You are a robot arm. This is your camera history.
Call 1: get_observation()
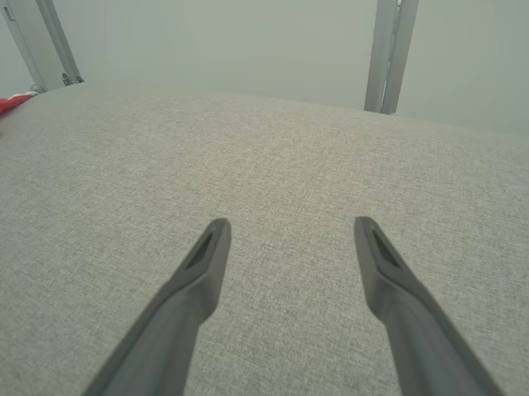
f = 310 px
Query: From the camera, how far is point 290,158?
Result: around 11.8 inches
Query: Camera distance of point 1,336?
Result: around 6.8 inches
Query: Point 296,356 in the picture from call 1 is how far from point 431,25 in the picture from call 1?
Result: around 24.3 inches
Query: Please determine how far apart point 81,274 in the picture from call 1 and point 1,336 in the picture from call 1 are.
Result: around 2.0 inches
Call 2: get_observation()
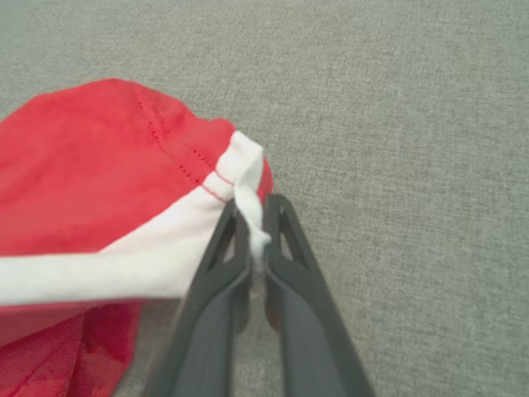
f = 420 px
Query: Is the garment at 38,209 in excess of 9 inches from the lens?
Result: no
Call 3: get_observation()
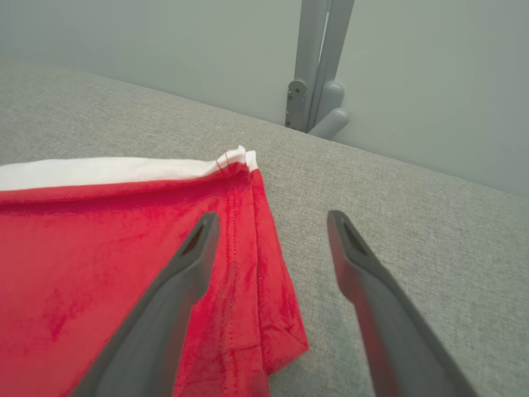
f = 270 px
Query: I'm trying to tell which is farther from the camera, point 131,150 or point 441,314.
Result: point 131,150
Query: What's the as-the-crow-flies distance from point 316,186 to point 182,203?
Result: around 3.5 inches
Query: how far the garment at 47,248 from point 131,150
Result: around 3.2 inches
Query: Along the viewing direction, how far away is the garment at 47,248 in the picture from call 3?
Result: around 5.6 inches
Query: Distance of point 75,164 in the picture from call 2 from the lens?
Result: around 6.2 inches
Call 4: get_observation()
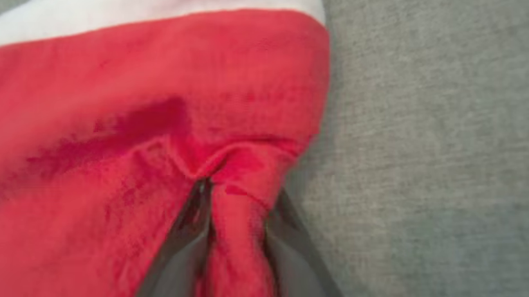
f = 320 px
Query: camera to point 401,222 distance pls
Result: around 3.4 inches
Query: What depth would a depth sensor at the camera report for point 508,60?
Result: around 3.5 inches
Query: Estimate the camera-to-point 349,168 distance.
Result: around 3.7 inches
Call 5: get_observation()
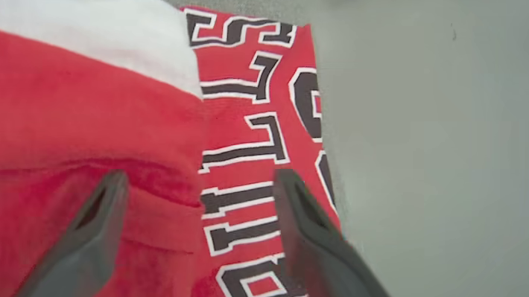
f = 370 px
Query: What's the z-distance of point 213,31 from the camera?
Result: around 7.9 inches
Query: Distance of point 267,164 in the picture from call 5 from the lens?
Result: around 7.5 inches
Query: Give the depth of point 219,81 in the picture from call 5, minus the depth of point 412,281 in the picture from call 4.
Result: 4.2 inches
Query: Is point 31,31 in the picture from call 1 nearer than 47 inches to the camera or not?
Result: yes
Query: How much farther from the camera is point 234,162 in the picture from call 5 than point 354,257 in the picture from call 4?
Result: 3.7 inches
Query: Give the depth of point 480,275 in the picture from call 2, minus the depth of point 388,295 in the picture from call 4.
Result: 2.2 inches
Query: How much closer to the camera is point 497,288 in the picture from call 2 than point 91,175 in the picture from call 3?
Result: 1.4 inches
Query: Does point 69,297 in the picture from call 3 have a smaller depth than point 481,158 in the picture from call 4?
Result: no
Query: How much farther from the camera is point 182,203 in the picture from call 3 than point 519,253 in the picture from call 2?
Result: 1.0 inches
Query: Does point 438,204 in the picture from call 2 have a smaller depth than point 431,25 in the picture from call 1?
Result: yes
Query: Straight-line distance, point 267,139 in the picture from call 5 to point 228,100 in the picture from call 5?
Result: around 1.1 inches
